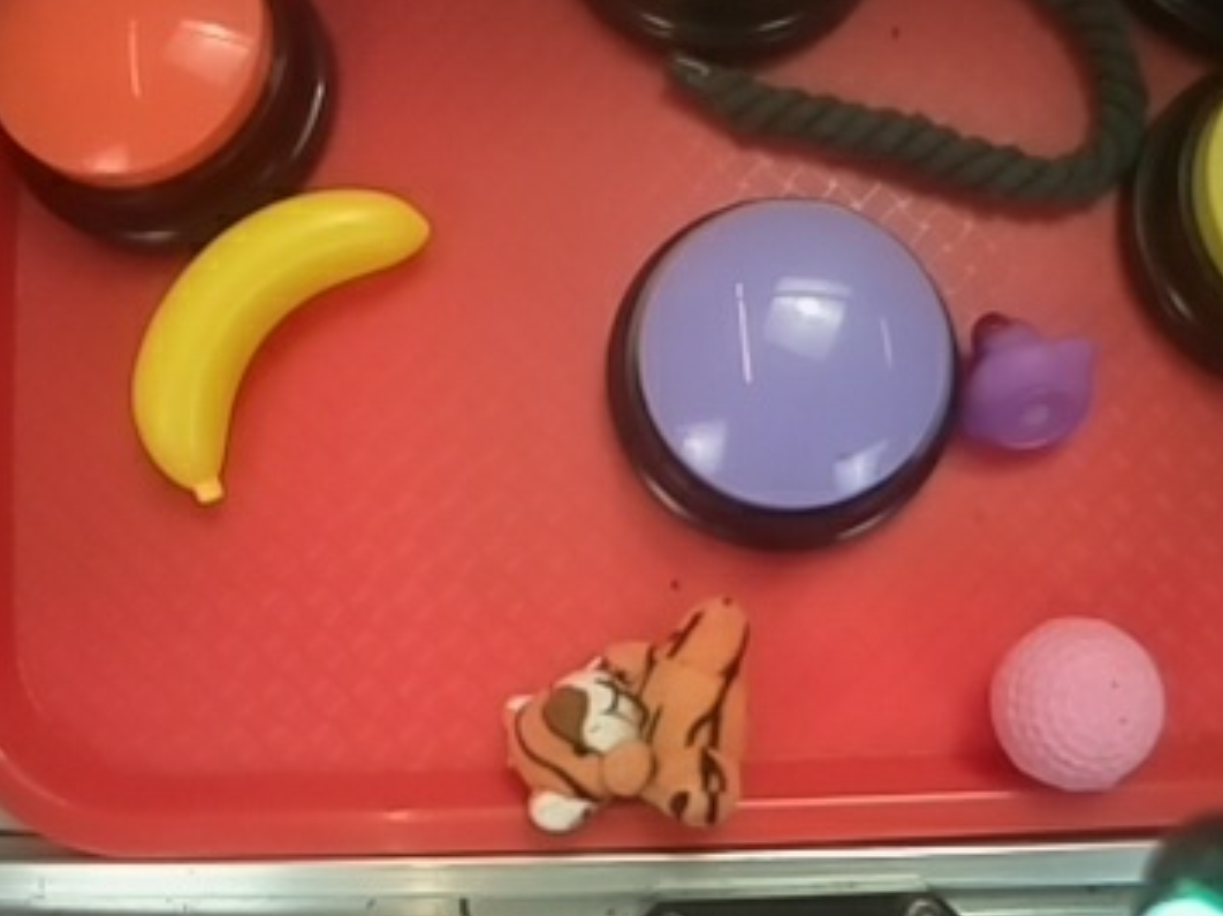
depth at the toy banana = 287 mm
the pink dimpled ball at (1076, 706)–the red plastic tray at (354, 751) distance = 184 mm
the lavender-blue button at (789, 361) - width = 84 mm
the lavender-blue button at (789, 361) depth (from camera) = 267 mm
